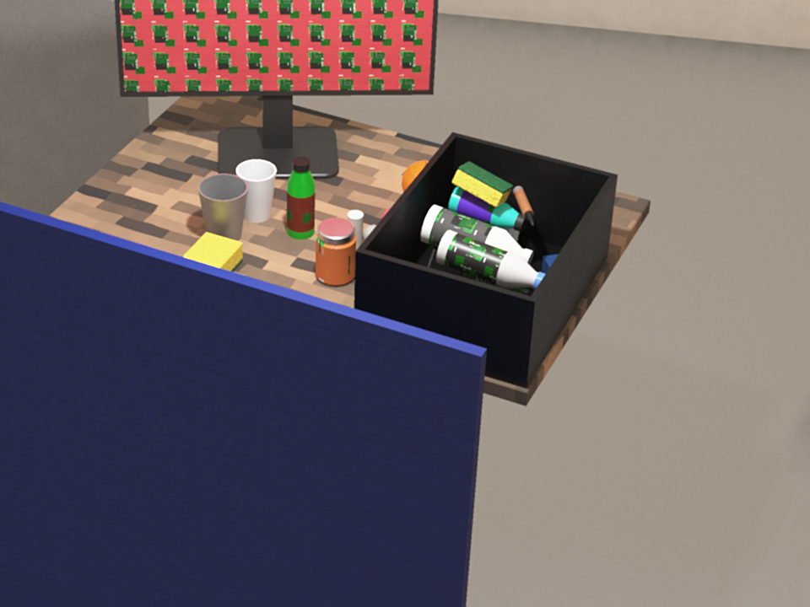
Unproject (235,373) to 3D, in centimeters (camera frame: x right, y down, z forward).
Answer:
(-25.4, 10.6, 284.2)

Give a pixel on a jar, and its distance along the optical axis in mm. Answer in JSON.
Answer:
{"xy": [335, 251], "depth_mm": 3125}

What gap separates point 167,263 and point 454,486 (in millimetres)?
533

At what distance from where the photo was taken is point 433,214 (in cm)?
313.0

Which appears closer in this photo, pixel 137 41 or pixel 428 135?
pixel 137 41

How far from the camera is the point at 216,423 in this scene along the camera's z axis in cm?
292.0

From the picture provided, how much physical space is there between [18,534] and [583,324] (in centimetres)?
155.6

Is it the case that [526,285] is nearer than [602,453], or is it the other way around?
[526,285]

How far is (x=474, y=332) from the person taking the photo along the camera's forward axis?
2953mm

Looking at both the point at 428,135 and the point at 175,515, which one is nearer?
the point at 175,515

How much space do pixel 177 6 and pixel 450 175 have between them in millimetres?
560

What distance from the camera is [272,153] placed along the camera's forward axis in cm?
348.0

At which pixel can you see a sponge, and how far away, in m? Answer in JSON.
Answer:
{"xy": [482, 184], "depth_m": 3.142}

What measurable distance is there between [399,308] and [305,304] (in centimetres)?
31.2

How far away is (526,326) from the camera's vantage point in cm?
290.4

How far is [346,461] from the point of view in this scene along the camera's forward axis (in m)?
2.845

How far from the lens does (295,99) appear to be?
511.0cm

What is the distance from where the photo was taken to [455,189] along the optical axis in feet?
10.482

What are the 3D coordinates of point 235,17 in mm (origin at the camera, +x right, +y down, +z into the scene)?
(-297, -502, 3315)
